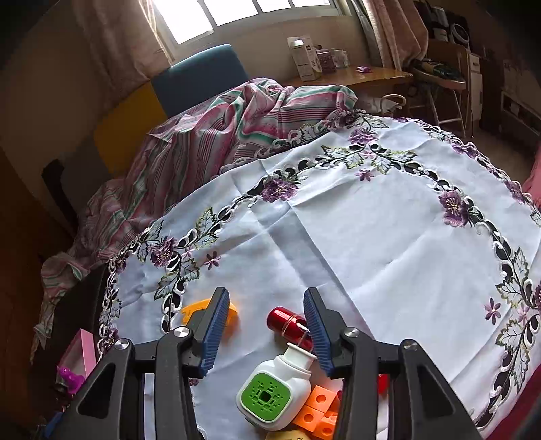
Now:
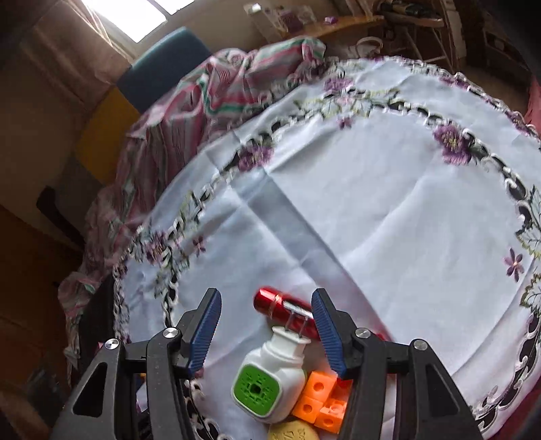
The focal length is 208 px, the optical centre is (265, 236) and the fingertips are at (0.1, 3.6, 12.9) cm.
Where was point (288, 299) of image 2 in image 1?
[301, 320]
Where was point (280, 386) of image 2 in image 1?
[291, 394]
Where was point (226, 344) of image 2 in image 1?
[230, 355]
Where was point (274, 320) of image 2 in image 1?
[286, 337]
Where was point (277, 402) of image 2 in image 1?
[286, 408]
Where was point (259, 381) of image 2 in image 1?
[270, 388]
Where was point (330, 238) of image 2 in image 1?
[341, 274]
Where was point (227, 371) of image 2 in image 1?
[228, 381]
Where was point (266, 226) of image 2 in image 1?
[283, 255]
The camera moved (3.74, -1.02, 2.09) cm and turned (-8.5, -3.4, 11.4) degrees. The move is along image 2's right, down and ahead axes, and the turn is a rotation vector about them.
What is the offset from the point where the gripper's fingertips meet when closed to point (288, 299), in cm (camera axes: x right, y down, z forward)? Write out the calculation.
Same point in image 1: (301, 320)
Lens distortion: too large to triangulate
Estimated depth ≈ 16.8 cm
Right of the camera = (x - centre x) · depth / focal length = (288 - 265) · 16.8 / 208 = 1.9 cm
Down from the camera = (y - centre y) · depth / focal length = (299 - 236) · 16.8 / 208 = 5.1 cm
Offset = (right, down, depth) - fingertips = (1.9, 5.1, 16.8) - (0.1, 3.6, 12.9) = (1.8, 1.5, 3.9) cm
If I closed now, would that point be between the fingertips? no
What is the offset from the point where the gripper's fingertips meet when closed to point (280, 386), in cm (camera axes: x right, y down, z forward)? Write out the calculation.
Same point in image 1: (291, 394)
Lens distortion: too large to triangulate
Estimated depth ≈ 11.4 cm
Right of the camera ≈ 1.0 cm
Down from the camera ≈ 10.1 cm
Offset = (right, down, depth) - fingertips = (1.0, 10.1, 11.4) - (0.1, 3.6, 12.9) = (0.9, 6.5, -1.5) cm
If I closed now, would that point be between the fingertips? no
